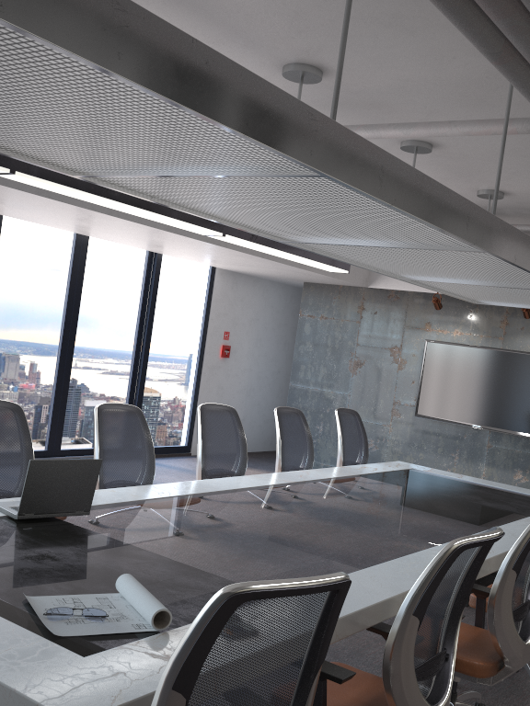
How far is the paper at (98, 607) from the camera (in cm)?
259.8
